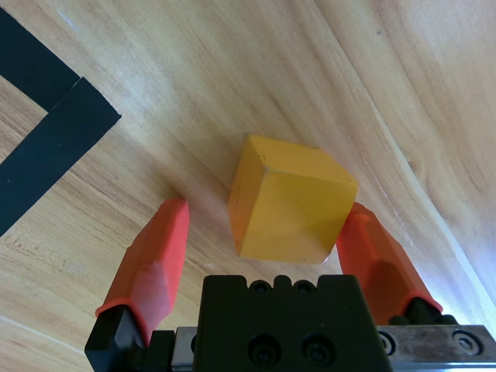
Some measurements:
For someone behind the camera facing the same way, is the black tape rectangle seen at <83, 116> on their right-hand side?
Answer:
no
Is the black tape rectangle seen at <83, 116>'s pixel column index in the image lower than the yellow cube seen at <291, 198>'s?
Answer:
yes
